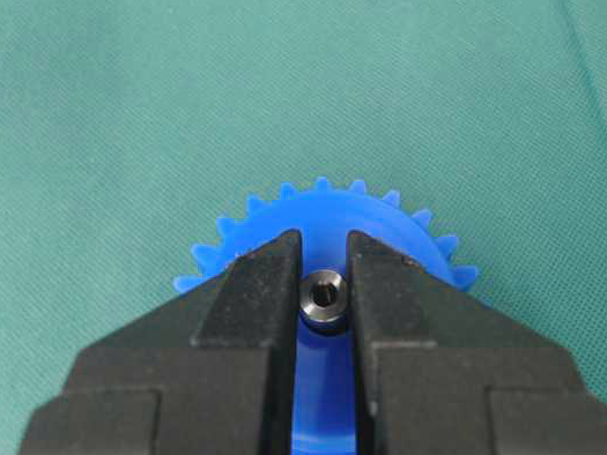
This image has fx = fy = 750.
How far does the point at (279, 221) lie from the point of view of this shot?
17.7 centimeters from the camera.
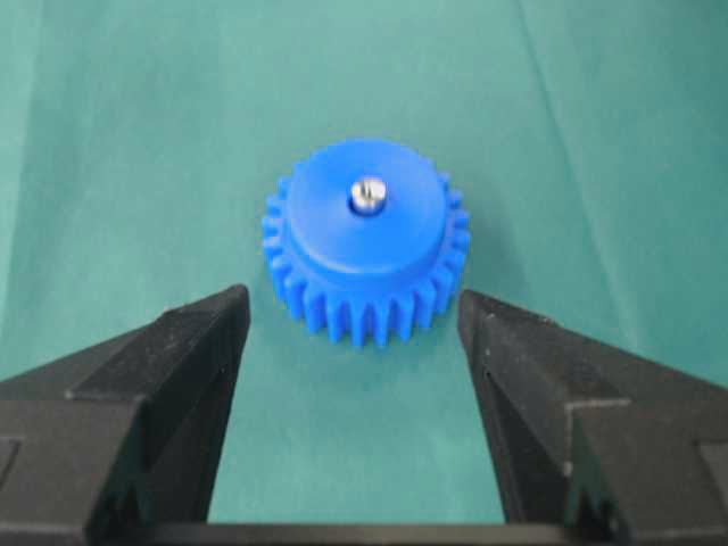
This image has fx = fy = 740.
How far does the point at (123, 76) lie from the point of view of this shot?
35.2 centimeters from the camera.
